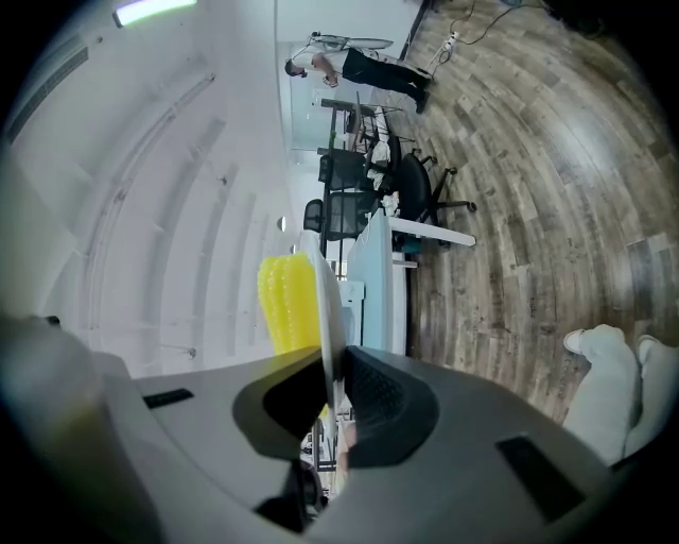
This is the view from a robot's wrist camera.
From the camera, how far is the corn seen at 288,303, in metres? ~0.10 m.
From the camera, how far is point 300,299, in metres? ~0.10 m.
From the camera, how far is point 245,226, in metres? ~4.73 m.
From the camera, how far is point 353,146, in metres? ~1.88 m.
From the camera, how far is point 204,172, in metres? ~2.53 m.
